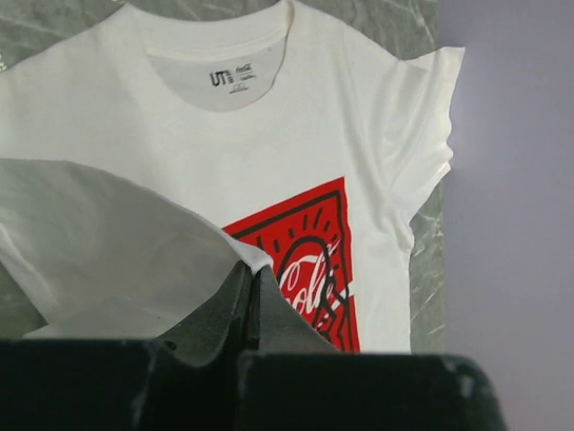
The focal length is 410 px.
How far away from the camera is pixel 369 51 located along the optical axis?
0.446 m

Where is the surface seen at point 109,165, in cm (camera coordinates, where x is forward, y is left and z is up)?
(27.9, 12.3, 3.4)

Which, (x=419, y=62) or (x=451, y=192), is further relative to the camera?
(x=451, y=192)

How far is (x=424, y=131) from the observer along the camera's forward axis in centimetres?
56.3

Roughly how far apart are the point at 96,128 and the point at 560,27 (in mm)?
489

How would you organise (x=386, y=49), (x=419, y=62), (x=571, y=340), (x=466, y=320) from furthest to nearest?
(x=466, y=320) → (x=571, y=340) → (x=419, y=62) → (x=386, y=49)

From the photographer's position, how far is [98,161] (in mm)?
274

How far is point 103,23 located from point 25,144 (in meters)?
0.092

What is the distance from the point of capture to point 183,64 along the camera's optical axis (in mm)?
305

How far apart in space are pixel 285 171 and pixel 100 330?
0.217m

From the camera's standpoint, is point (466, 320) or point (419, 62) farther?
point (466, 320)

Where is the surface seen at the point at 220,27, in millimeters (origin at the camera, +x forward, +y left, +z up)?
(320, 52, 146)

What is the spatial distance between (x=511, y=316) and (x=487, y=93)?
1.091 ft

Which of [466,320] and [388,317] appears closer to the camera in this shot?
[388,317]

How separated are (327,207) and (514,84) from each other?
288mm

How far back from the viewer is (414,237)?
595mm

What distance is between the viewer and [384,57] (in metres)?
0.466

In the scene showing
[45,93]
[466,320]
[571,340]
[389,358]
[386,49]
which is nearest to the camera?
[389,358]

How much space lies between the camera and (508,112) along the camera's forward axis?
53.0 centimetres

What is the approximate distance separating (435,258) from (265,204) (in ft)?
1.228

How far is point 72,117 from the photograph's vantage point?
259 millimetres

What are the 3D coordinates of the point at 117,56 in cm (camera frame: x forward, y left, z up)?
(27.1, 11.3, 10.6)

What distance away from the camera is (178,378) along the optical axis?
0.140 feet
